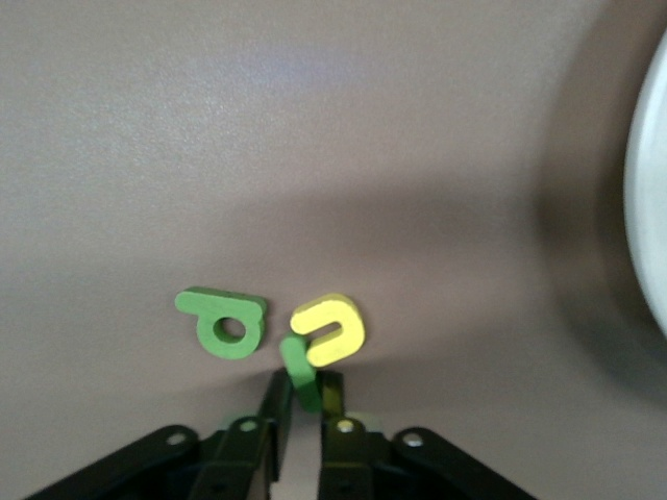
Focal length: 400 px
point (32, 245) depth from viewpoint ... 153 mm.
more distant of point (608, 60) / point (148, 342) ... Point (148, 342).
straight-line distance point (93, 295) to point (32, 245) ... 29 mm.
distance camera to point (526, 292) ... 150 mm.
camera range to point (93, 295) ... 156 mm.
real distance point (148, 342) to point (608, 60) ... 194 mm.
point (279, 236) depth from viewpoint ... 149 mm.
